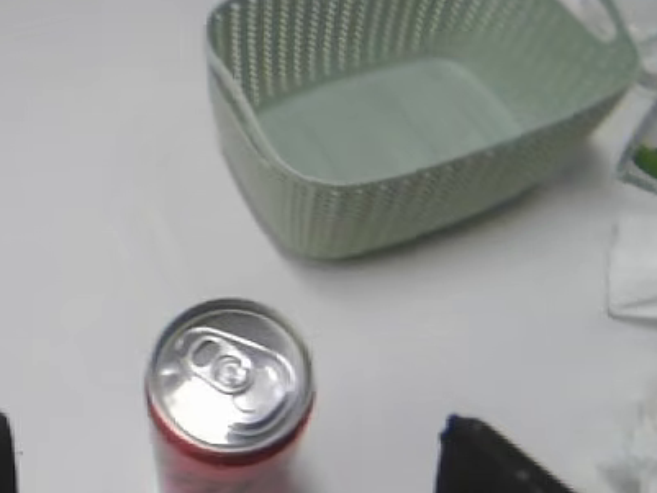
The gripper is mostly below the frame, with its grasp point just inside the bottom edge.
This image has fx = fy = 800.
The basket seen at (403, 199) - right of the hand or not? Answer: yes
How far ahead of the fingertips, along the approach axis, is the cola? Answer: Estimated 0.099 metres.
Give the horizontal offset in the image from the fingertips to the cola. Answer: Close to 0.002 metres right.
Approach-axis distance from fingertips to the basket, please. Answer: It's 0.290 metres.
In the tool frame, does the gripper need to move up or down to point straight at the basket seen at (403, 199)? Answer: It's down.
